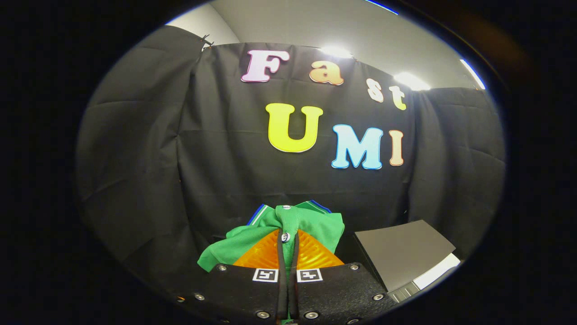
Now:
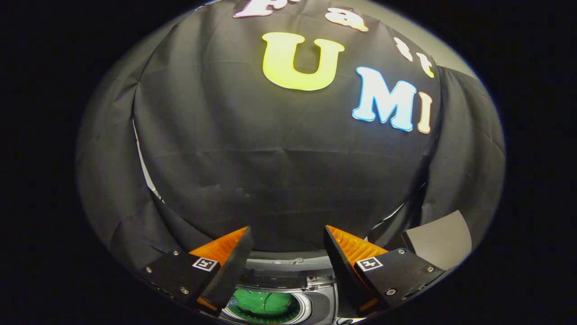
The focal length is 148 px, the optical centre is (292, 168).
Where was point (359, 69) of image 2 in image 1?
[334, 128]
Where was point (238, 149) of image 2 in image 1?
[254, 194]
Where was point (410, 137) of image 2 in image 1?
[382, 173]
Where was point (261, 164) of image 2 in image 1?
[271, 204]
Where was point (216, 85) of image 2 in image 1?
[238, 149]
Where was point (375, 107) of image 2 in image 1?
[348, 156]
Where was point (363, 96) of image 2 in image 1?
[338, 149]
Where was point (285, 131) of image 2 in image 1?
[286, 181]
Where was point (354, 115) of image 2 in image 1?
[333, 165]
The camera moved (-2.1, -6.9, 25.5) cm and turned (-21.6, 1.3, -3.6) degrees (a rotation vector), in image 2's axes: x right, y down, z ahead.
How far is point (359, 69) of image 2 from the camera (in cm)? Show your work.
Match in image 1: (334, 128)
Lens distortion: too large to triangulate
Depth ≈ 42.5 cm
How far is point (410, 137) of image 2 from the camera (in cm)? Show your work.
Match in image 1: (382, 173)
Lens distortion: too large to triangulate
Depth ≈ 59.2 cm
